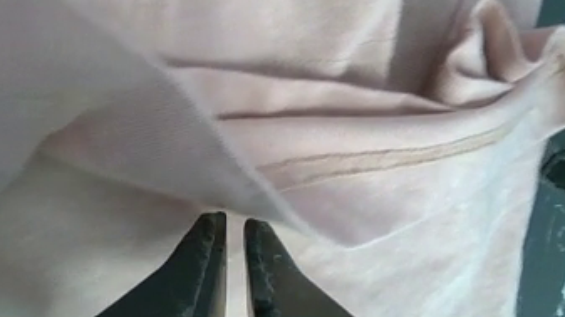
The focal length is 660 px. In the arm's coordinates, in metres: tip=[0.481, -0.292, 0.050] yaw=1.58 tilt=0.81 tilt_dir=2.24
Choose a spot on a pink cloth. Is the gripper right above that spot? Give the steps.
Pink cloth: pixel (42, 69)
Going straight down, the gripper lands at: (231, 229)
Error right in the picture ≈ -0.039 m
Error up in the picture ≈ 0.043 m
Picture right, in the arm's axes = (cos(yaw), sin(yaw)) = (cos(1.58), sin(1.58)) = (-0.009, 1.000)
Picture up, in the arm's axes = (-sin(yaw), cos(yaw)) = (-1.000, -0.009)
Move = error right × picture right + error up × picture up = -0.039 × (-0.009, 1.000) + 0.043 × (-1.000, -0.009) = (-0.043, -0.039) m
Target = tip + move = (0.481, -0.292) + (-0.043, -0.039) = (0.438, -0.331) m
Length of the move = √((-0.043)² + (-0.039)²) = 0.058 m
Lined up (within 0.02 m)? 0.058 ≥ 0.02, so no
